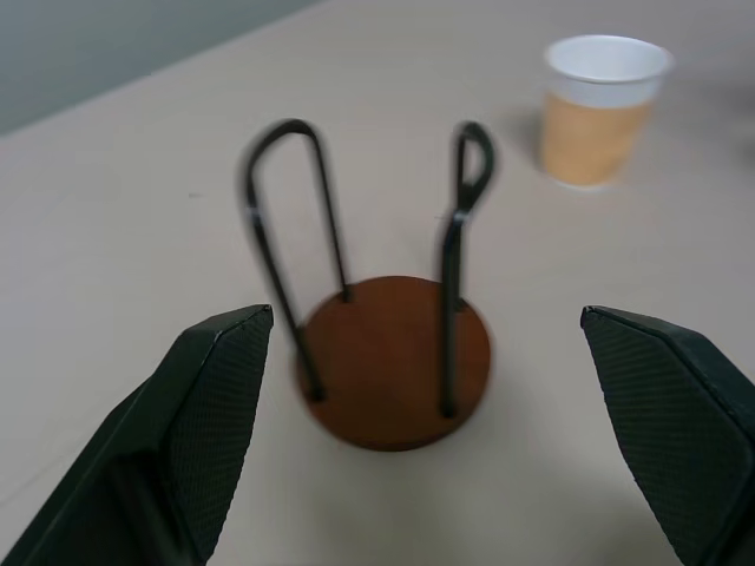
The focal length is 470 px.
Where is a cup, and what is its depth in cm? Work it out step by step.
Location: (583, 138)
Edges: (602, 185), (610, 36)
Size in pixels = sqrt((610 - 602)^2 + (185 - 36)^2) = 149 px
Actual size: about 10.1 cm
Distance from the camera = focal length * actual size / size in pixels = 470 * 10.1 / 149 = 31.9 cm
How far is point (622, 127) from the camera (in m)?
0.298
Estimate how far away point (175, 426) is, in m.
0.062
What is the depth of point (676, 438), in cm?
7.2
